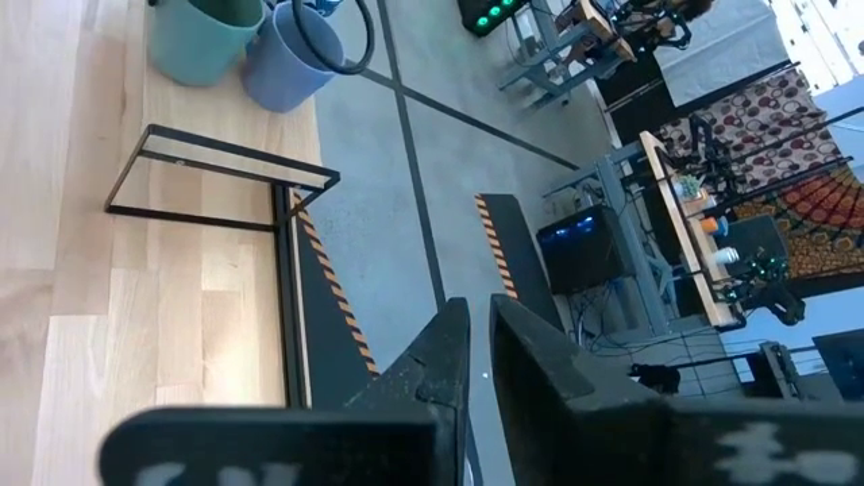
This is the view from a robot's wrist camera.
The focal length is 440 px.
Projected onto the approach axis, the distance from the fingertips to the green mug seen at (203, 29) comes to 35 cm.
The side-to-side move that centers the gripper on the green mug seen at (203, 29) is 22 cm to the left.
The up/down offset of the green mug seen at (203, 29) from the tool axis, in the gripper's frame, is 10 cm up.
